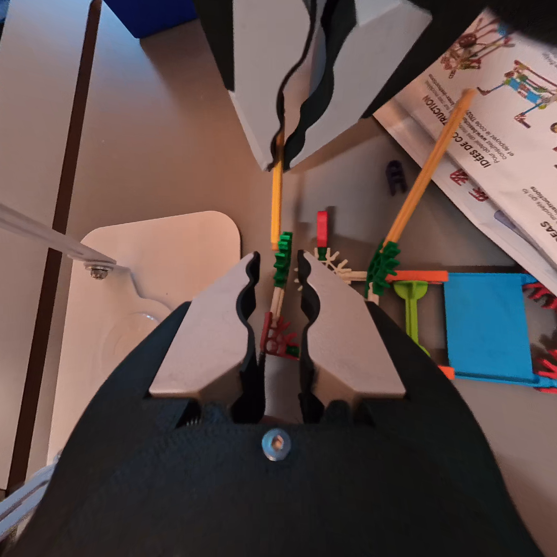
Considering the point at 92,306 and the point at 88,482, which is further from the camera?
the point at 92,306

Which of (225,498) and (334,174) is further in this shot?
(334,174)

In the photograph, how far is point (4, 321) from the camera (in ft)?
0.783

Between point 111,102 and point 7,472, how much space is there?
0.364 m

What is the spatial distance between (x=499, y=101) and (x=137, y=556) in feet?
0.766

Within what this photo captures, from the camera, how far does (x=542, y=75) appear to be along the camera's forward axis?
134mm

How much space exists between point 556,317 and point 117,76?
1.409ft

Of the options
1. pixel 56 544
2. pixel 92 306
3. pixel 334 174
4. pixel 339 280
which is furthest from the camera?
pixel 92 306

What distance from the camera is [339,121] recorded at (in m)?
0.114

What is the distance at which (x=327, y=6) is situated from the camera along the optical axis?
0.094 m

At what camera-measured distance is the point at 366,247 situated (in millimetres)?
165

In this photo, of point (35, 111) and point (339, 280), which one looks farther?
point (35, 111)

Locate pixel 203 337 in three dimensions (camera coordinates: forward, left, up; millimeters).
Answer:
(79, 25, -19)

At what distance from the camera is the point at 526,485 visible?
124 mm

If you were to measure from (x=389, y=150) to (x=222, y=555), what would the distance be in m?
0.212

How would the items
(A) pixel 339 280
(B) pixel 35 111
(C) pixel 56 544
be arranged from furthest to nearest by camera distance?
(B) pixel 35 111 → (A) pixel 339 280 → (C) pixel 56 544

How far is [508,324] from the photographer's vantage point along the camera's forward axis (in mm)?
131

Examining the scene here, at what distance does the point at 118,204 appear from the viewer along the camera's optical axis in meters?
0.228

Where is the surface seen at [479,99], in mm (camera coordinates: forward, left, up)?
(142, -120, 107)

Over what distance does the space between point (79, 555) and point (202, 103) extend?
0.282 m

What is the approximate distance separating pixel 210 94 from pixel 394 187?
0.624ft

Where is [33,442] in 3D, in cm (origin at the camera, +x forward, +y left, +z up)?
(20.5, 21.1, -14.1)

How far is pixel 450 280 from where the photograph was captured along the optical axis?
0.142 m
